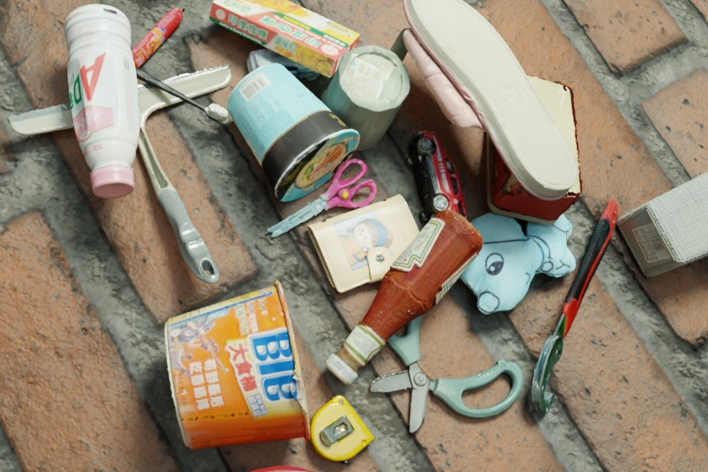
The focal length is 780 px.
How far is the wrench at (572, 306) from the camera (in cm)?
86.9
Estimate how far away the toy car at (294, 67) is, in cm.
89.9
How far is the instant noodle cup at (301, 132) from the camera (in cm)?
83.9
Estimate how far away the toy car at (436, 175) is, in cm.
87.6
